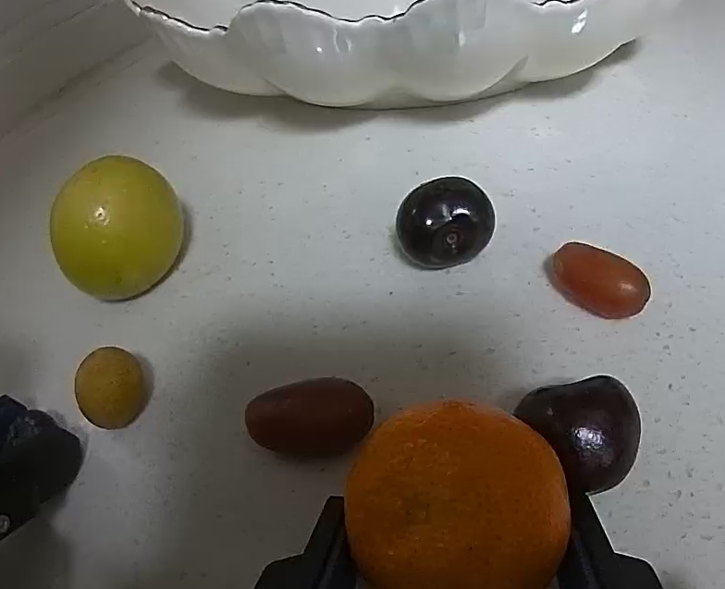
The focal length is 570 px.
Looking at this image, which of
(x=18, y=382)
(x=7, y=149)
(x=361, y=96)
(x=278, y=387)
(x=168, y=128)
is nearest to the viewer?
(x=278, y=387)

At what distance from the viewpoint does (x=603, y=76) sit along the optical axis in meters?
0.238

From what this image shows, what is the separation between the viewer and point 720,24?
0.905 feet

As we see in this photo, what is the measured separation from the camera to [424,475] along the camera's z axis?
9.3 cm

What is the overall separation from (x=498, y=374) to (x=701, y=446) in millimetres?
57

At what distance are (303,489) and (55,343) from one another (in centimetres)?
11.4

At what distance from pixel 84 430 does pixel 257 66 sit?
0.444 feet

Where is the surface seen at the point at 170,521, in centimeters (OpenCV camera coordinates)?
(-5.2, 5.7, 13.4)

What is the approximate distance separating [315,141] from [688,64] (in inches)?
7.55

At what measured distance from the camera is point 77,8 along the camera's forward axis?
325 mm

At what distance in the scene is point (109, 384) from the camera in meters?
0.146

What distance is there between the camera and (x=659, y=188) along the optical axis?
18.3cm

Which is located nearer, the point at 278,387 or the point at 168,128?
the point at 278,387

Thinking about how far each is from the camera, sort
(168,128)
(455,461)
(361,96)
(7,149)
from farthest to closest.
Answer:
(7,149) > (168,128) > (361,96) > (455,461)

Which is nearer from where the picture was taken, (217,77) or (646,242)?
(646,242)

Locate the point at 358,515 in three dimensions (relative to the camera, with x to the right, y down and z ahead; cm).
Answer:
(-0.1, 3.9, 9.5)

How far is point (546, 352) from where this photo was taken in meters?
0.147

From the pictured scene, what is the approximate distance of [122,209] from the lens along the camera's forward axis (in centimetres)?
16.8

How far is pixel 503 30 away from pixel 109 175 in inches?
5.24

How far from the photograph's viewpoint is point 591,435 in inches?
4.25

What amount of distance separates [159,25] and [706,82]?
9.67 inches

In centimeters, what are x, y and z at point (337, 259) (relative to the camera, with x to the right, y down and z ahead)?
(-0.8, -1.1, 18.3)

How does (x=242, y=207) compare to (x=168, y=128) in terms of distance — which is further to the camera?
(x=168, y=128)
